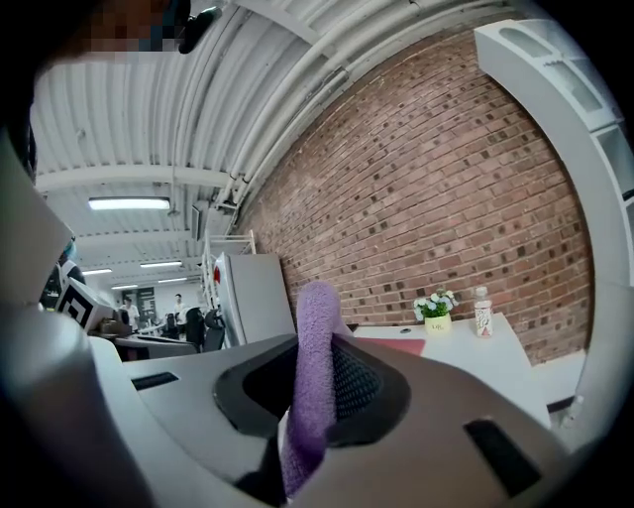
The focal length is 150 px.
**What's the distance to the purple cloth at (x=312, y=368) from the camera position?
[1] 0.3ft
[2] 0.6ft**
[1] 0.3ft

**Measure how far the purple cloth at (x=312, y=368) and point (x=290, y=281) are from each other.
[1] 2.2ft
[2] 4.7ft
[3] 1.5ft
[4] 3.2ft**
[2] 4.7ft

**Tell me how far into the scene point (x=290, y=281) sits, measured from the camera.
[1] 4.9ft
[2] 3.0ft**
[1] 4.9ft

